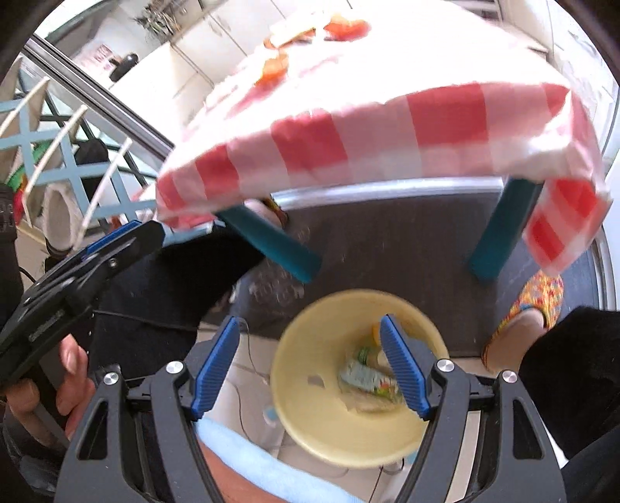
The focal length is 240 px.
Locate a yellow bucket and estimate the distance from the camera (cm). (302, 387), 31.5 cm
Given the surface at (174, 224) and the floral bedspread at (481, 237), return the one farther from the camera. This image doesn't seem to have a floral bedspread in it.
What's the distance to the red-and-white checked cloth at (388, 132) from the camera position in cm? 14.2 cm
